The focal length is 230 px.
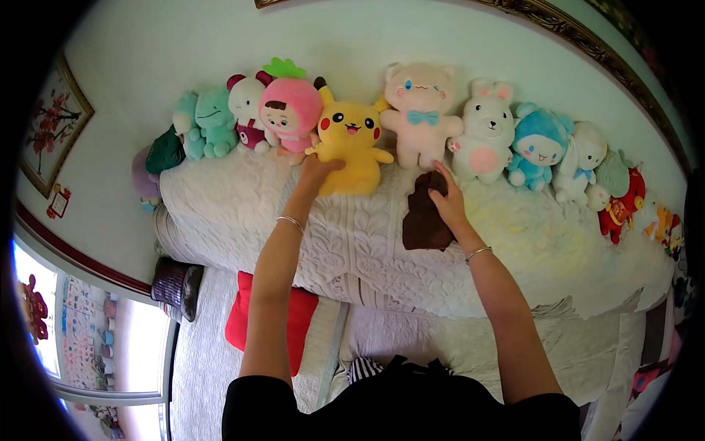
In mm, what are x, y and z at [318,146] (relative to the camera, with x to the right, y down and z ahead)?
(-89, -172, 466)

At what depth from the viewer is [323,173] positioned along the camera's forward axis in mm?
444

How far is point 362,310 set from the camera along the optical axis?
892mm

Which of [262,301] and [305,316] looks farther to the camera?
[305,316]

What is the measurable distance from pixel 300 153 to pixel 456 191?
0.382 metres

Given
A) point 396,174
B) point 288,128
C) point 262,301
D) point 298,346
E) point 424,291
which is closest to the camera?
point 262,301

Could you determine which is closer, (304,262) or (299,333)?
(304,262)

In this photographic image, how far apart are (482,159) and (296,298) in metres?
0.777

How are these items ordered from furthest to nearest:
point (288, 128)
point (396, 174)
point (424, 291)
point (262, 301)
point (424, 291) → point (396, 174) → point (288, 128) → point (262, 301)

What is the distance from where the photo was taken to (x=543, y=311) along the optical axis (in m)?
0.626

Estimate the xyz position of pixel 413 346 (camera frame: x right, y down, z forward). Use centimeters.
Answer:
(22.1, 49.5, 81.0)

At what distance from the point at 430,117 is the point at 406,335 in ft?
2.601

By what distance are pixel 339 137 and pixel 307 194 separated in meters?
0.135

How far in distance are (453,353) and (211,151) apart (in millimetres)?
1170

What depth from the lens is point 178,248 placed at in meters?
0.863

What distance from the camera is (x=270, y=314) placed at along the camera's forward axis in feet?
0.979

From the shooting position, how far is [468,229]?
407 mm

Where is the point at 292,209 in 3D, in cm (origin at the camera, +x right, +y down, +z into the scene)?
(-12.7, -3.1, 41.3)

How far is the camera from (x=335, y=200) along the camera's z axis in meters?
0.547

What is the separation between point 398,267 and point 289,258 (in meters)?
0.337

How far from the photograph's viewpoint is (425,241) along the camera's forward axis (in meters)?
0.498

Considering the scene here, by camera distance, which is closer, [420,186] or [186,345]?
[420,186]

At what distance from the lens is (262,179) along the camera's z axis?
549 millimetres
